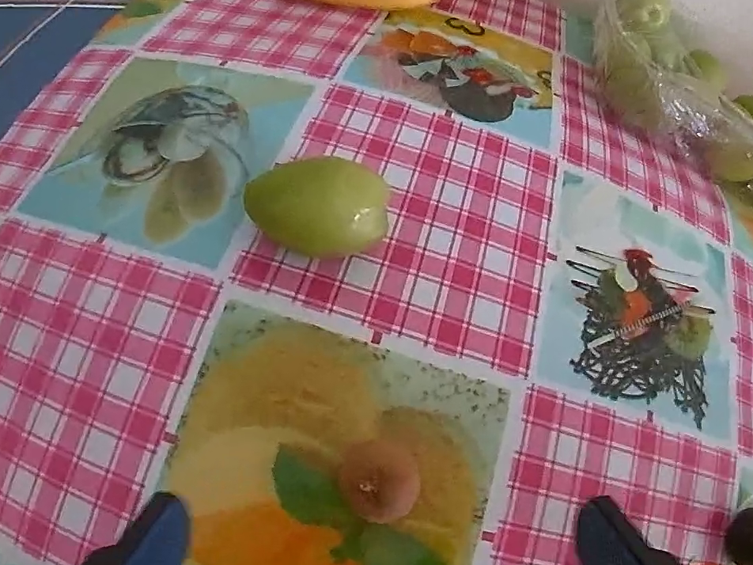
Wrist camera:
**Jaw opening for the small brown kiwi at (x=377, y=479)?
a) 10.1 cm
b) 20.4 cm
c) 5.0 cm
d) 2.5 cm**
d

**Along whichever side is longest, how long is the green fruit at (x=324, y=204)?
a) 2.2 cm
b) 5.2 cm
c) 3.4 cm
d) 1.5 cm**
b

